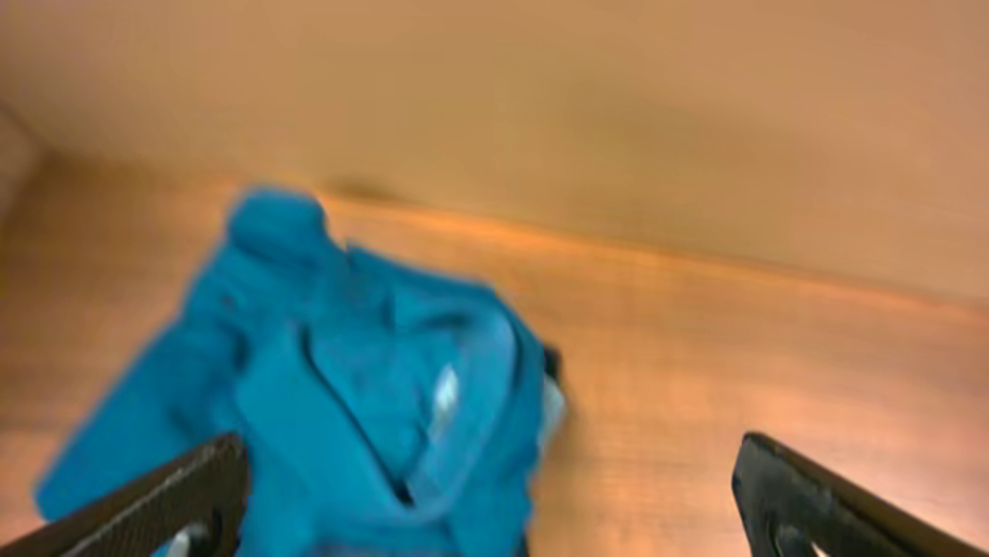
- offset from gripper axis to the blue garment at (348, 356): Left 10 centimeters / down 12 centimeters.
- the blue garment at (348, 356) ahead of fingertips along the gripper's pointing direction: 20 centimeters.
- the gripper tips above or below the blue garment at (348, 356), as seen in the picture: Below.
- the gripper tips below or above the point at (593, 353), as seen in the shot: Below.
